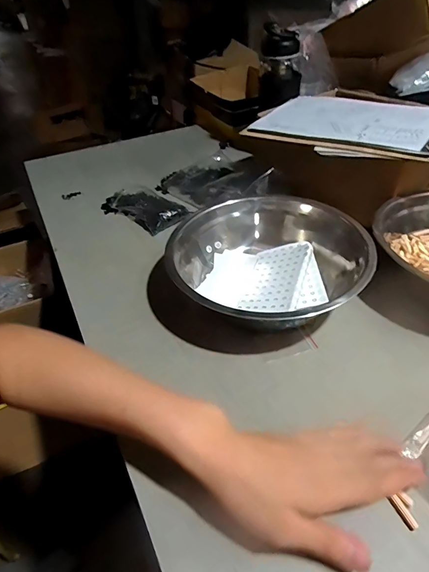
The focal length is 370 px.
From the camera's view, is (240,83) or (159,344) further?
(240,83)

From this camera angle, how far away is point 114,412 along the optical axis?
11.92 inches

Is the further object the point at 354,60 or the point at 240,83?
the point at 240,83

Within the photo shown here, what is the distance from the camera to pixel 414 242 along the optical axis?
0.534 m

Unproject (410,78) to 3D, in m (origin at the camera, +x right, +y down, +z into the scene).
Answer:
(0.357, -0.379, 0.678)

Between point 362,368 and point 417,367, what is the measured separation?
0.057 metres

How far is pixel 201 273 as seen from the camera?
20.20 inches

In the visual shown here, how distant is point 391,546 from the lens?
285 millimetres

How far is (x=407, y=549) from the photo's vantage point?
11.19 inches

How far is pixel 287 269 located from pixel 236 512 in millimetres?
288

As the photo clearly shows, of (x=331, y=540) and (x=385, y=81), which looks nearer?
(x=331, y=540)

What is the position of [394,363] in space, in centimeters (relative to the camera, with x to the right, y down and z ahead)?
(19.6, 8.4, 41.1)

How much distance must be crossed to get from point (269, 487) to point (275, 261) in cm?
29.3

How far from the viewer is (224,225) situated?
536mm

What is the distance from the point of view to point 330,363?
416 mm

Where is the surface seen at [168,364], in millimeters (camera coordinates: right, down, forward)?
(-53, 91, 428)

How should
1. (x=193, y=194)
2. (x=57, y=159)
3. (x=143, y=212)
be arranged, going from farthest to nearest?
(x=57, y=159) → (x=193, y=194) → (x=143, y=212)

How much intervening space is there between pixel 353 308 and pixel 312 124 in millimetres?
319

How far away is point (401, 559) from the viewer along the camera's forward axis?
27.9cm

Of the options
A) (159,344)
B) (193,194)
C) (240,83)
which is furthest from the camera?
(240,83)

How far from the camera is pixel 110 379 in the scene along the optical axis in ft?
1.050

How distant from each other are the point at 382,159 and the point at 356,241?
0.152m

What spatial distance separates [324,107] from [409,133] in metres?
0.176
